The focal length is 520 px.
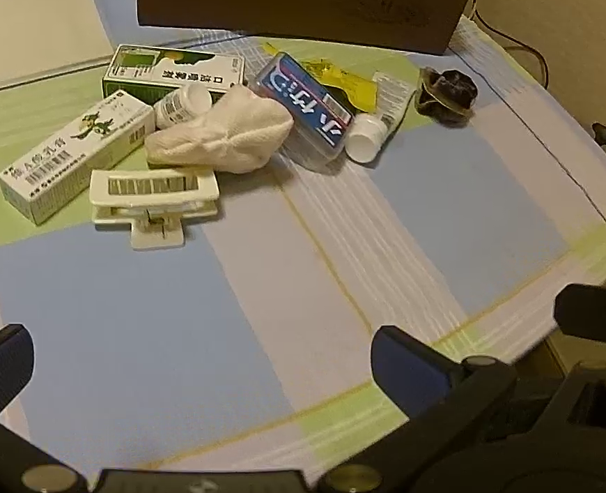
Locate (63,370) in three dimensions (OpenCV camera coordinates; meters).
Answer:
(-0.138, 0.076, 0.277)

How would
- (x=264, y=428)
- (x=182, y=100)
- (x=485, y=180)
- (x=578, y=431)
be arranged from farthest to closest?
(x=485, y=180)
(x=182, y=100)
(x=264, y=428)
(x=578, y=431)

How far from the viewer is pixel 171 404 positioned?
0.284 metres

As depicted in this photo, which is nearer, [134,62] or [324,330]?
[324,330]

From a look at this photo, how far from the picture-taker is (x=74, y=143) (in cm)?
34.1

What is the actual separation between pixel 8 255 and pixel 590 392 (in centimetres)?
33.5

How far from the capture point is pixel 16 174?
31.4 centimetres

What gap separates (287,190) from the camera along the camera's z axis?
0.392 m

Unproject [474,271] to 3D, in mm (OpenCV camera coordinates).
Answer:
(134, 21, 388)

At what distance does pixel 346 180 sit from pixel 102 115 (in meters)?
0.197

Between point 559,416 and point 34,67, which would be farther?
point 34,67

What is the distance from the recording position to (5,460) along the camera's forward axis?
60 mm

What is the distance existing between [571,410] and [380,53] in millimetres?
506

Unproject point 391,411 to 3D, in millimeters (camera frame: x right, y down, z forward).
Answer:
(58, 102, 312)

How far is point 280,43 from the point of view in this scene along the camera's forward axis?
1.649 ft

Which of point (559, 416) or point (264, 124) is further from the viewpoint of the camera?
point (264, 124)

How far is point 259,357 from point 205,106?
191 mm

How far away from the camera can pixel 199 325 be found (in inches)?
12.44

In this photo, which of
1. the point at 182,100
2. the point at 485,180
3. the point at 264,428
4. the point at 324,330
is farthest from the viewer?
the point at 485,180

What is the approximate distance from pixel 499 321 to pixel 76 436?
0.975ft

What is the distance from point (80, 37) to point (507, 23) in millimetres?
972

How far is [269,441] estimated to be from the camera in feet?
0.938

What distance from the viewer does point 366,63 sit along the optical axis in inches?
20.19
